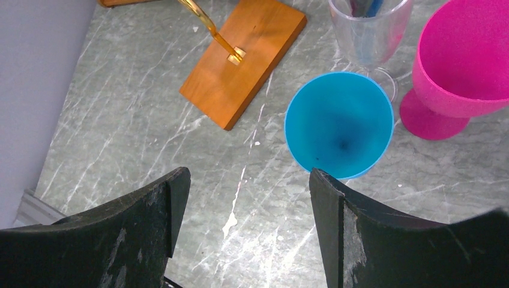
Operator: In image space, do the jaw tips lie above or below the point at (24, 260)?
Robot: The jaw tips appear above the point at (24, 260) in the 2D image.
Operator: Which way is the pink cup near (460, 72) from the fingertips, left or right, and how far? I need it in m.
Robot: Relative to the jaws, the side-to-side position of the pink cup near (460, 72) is 0.194 metres to the right.
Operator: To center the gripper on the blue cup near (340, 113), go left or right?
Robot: In the photo, the blue cup near (340, 113) is found to the right of the gripper.
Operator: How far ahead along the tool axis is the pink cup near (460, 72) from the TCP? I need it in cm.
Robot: For the fingertips to be even with the pink cup near (460, 72), the arm must advance 12.5 centimetres.
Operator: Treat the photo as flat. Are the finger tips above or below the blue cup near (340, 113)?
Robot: The finger tips appear below the blue cup near (340, 113) in the photo.
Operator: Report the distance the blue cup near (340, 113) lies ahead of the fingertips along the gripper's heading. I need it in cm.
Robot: Looking down the gripper's axis, the fingertips are behind the blue cup near (340, 113) by 10.3 centimetres.
